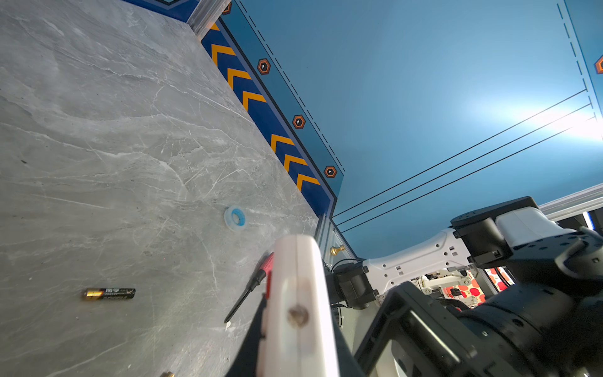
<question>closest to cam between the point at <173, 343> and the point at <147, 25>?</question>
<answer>the point at <173, 343></answer>
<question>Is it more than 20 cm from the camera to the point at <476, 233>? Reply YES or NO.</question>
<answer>YES</answer>
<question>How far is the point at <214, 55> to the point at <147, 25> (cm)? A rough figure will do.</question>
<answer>approximately 25 cm</answer>
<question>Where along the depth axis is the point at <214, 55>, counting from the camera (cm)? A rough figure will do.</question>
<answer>approximately 71 cm</answer>
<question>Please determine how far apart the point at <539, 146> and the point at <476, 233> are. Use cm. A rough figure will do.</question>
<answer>approximately 43 cm</answer>
